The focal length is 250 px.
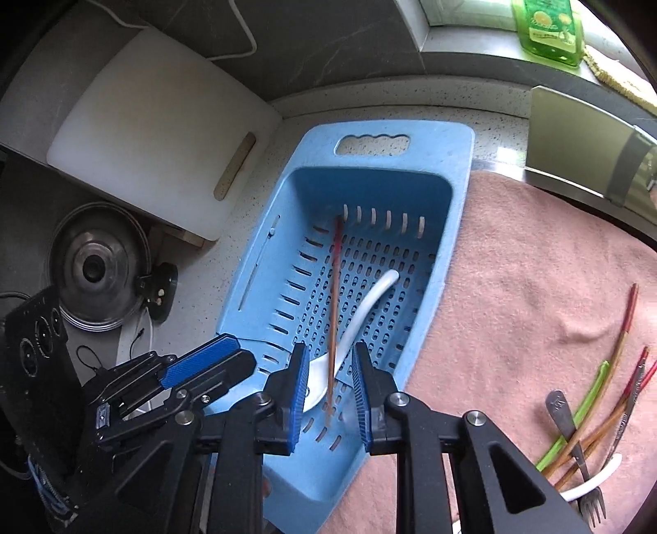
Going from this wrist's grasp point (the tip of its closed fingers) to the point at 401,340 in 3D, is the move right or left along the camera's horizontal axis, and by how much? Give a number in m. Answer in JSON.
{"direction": "right", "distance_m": 0.062}

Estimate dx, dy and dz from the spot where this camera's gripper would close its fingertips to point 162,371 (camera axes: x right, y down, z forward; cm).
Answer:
(-11.0, 1.9, 0.2)

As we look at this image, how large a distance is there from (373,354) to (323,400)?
72mm

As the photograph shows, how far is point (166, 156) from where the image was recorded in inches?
11.46

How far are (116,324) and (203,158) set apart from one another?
0.457 meters

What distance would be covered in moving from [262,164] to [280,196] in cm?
21.4

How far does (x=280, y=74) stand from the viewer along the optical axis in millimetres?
303

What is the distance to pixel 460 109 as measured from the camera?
244 mm

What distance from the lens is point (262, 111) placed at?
379 millimetres

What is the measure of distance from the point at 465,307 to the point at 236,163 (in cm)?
40.9

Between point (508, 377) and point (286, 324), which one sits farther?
point (286, 324)

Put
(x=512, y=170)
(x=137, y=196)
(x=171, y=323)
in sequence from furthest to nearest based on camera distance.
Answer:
(x=171, y=323) → (x=137, y=196) → (x=512, y=170)

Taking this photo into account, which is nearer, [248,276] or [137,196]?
[248,276]

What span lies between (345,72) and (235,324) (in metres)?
0.371

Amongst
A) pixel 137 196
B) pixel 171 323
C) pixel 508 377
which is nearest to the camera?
pixel 508 377

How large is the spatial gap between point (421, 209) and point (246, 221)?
27.2 cm

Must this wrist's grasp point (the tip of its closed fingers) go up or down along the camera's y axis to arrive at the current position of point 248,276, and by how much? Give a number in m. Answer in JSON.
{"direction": "up", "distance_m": 0.045}

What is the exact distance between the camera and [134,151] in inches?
9.79

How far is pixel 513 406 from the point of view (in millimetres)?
137

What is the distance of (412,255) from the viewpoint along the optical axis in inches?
9.10

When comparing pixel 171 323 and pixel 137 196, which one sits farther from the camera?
pixel 171 323

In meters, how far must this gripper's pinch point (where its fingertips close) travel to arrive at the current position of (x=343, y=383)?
0.120

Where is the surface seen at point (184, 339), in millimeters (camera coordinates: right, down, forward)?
(-262, 97, 396)

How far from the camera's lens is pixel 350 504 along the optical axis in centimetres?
17.5

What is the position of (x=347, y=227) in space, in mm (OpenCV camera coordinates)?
(19, -64, 276)

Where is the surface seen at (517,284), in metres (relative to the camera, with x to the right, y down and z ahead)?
(0.147, -0.001, 0.161)

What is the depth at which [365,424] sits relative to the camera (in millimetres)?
74
